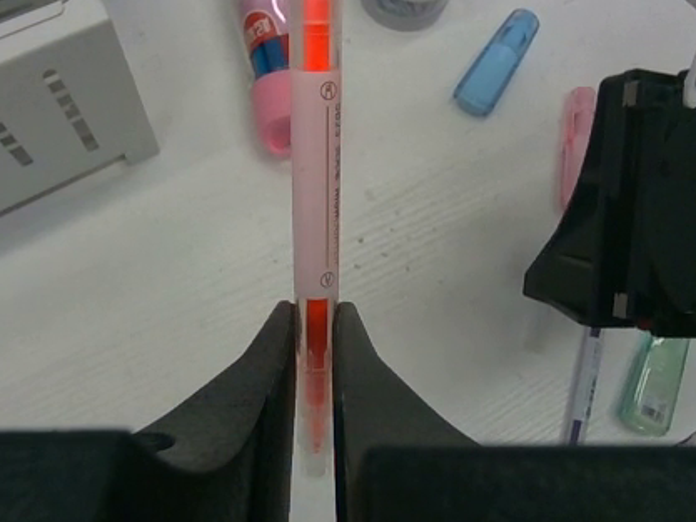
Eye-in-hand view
Can you tell me whether the surface at <237, 30> or the surface at <74, 40> is closer to the camera? Answer in a sentence.
The surface at <74, 40> is in front.
camera to the surface at <184, 60> distance pls
Answer in a sentence.
The depth is 39.9 centimeters.
So how far away from us is the surface at <441, 366> in this picture? Tell me briefly.
Estimated at 36.7 centimeters.
I need the actual distance from the surface at <441, 366> to the surface at <74, 40>, not the on-screen one. Tell me briefly.
Close to 24.5 centimeters.
What is the direct line distance between the surface at <237, 30> and the surface at <261, 347>? Answer in a sentence.
I'd say 31.4 centimeters.
Now determine: the surface at <261, 347> or the surface at <441, 189>, which is farther from the camera? Answer in a sentence.
The surface at <441, 189> is more distant.
quick q: the surface at <419, 194> under 20 centimeters from the cam?
No.
